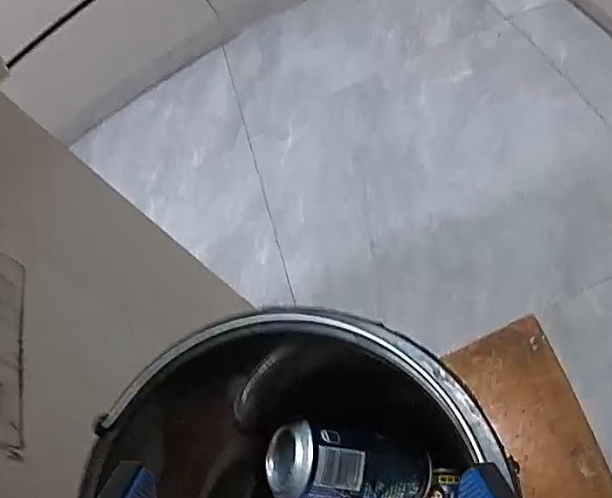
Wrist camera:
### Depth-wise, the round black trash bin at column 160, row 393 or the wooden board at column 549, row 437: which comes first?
the round black trash bin

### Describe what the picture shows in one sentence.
A wrist or gripper camera looks down at a round dark bin with a drink can in it, standing on a grey tiled floor beside a brown board, with the blue tips of a gripper at the bottom edge.

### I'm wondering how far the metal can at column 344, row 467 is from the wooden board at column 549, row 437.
0.20 meters

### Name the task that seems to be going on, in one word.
Cleanup

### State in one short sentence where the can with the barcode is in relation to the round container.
The can is inside the round container.

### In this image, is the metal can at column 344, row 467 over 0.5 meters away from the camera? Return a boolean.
false

